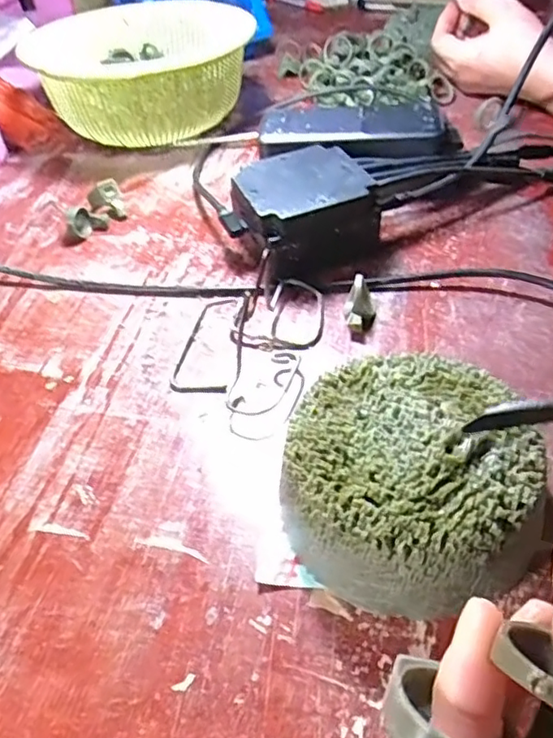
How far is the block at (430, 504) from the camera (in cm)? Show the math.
Edges: (279, 487), (546, 487)
Physical size ≈ 11.1 cm
Size in pixels = 546 − 279 = 267 px
Focal length ≈ 610 px
Depth = focal length × physical size / size in pixels = 610 × 11.1 / 267 = 25.4 cm
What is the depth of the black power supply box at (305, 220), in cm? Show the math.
Edges: (247, 230), (375, 182)
Physical size ≈ 8.8 cm
Size in pixels = √((375 − 247)² + (230 − 182)²) = 137 px
Depth = focal length × physical size / size in pixels = 610 × 8.8 / 137 = 39.2 cm
